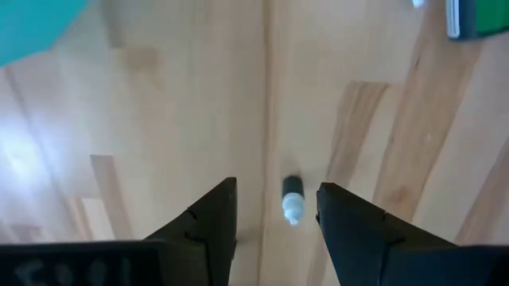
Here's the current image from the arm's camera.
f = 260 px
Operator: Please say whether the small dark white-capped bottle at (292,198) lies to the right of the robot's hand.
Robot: Yep
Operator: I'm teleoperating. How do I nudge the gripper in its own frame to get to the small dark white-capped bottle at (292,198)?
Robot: Right by 1.8 cm, then down by 5.5 cm, then forward by 8.4 cm
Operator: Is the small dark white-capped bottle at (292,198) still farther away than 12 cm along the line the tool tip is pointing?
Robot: Nope
